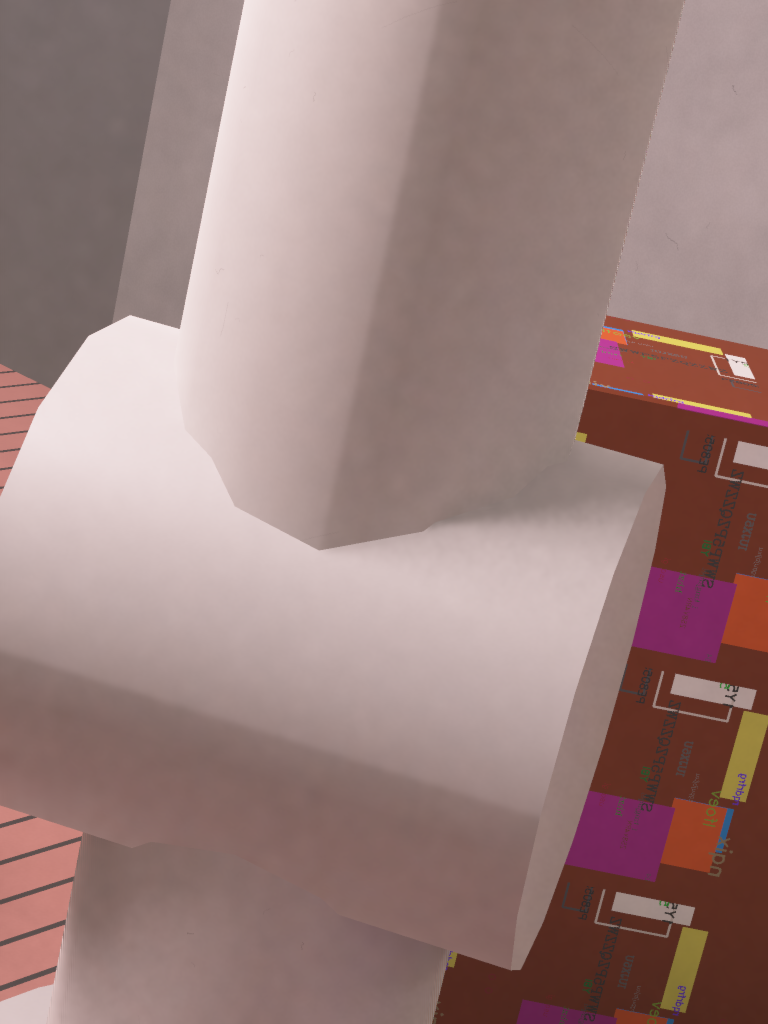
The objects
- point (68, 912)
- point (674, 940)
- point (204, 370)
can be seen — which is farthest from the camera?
point (674, 940)

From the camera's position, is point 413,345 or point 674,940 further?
point 674,940

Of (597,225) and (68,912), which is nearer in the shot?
(597,225)

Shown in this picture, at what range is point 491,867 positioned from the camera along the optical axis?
1.194ft

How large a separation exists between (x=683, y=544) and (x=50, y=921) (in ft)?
0.593

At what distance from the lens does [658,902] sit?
1.670 ft

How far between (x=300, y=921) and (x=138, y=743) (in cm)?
4.0

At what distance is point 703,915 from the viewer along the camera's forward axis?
51.0 centimetres

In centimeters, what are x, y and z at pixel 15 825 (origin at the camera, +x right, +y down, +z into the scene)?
(-9.1, 7.7, 60.4)

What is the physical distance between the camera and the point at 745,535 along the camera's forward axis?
48.3cm

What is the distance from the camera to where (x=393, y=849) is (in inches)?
14.49

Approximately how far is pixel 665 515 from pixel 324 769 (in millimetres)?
139

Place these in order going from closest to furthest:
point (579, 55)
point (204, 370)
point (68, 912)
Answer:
point (579, 55) → point (204, 370) → point (68, 912)

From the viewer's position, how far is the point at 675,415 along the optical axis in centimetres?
47.5

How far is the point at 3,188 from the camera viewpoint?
9.199ft

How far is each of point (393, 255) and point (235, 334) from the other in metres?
0.030

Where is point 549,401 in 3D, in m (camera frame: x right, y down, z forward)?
(0.025, -0.017, 0.371)

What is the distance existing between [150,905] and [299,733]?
0.159ft

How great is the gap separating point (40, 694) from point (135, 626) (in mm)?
20

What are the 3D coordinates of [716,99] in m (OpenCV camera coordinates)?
(0.140, -0.173, 1.026)

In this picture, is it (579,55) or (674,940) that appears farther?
(674,940)

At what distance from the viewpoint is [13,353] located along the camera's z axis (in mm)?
2876

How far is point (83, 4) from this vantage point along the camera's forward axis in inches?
108.18
